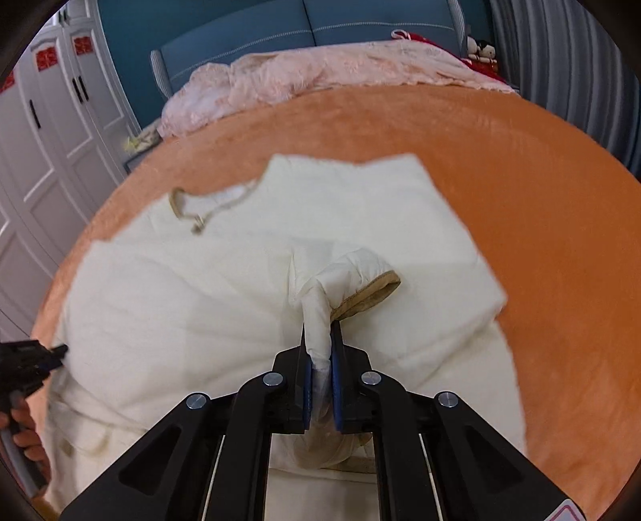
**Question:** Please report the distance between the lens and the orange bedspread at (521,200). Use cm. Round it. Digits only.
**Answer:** 21

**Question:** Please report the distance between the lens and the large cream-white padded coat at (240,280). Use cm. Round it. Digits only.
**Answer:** 21

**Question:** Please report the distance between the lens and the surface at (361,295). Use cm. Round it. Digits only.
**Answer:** 13

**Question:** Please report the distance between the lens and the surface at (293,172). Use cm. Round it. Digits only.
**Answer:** 28

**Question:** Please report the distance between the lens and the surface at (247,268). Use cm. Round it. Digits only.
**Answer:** 21

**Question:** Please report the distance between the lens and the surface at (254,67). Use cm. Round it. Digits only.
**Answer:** 80

